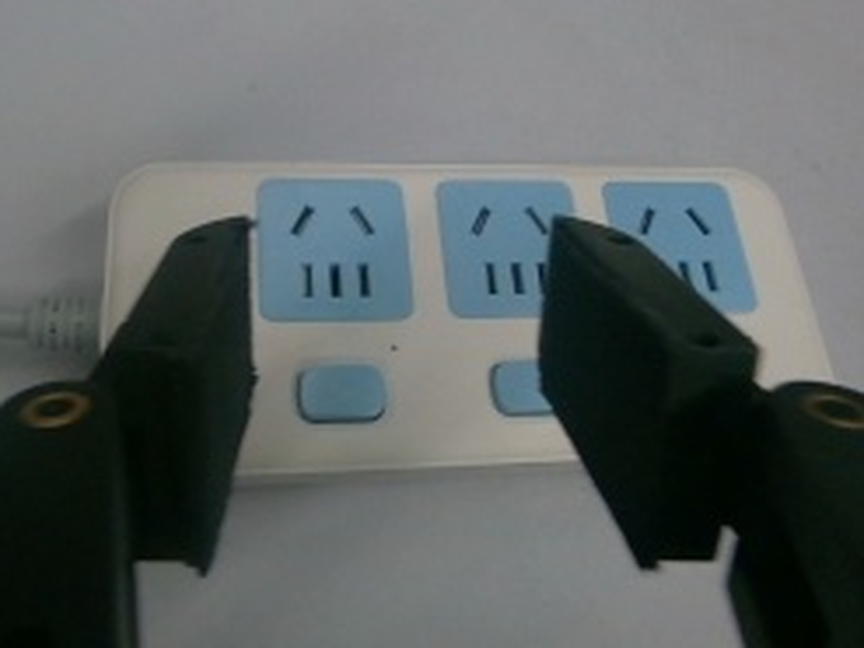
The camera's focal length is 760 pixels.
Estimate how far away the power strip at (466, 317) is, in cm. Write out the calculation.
Physical size ≈ 6.9 cm
Endpoints: (466, 166), (466, 464)
Apparent size = 464 - 166 = 298 px
Distance = focal length · physical size / apparent size = 760 · 6.9 / 298 = 17.6 cm
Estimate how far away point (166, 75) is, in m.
0.22
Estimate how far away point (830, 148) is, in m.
0.24
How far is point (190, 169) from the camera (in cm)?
17.7
